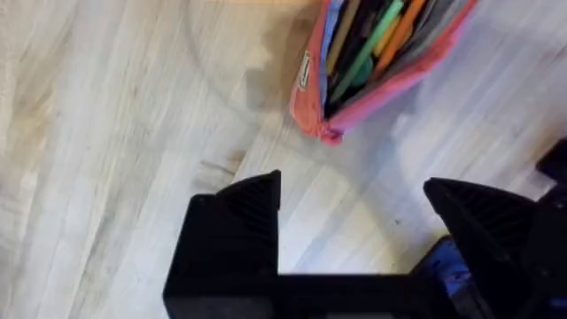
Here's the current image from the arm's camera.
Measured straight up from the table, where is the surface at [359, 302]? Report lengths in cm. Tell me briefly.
The surface at [359, 302] is 30.6 cm above the table.

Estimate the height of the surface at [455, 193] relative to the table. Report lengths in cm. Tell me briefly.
Measured up from the table, the surface at [455, 193] is at 23.0 cm.

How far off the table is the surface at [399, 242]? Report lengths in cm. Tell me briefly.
Measured up from the table, the surface at [399, 242] is at 0.0 cm.

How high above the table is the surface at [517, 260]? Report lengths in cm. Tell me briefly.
Relative to the table, the height of the surface at [517, 260] is 27.7 cm.

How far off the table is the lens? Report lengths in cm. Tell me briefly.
The camera is 36.8 cm above the table.

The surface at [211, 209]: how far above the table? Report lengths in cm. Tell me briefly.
Measured up from the table, the surface at [211, 209] is at 26.4 cm.

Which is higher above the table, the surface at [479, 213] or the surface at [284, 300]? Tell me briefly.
Of the surface at [479, 213] and the surface at [284, 300], the surface at [284, 300] is higher.

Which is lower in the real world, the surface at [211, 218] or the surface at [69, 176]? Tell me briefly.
Of the surface at [211, 218] and the surface at [69, 176], the surface at [69, 176] is lower.

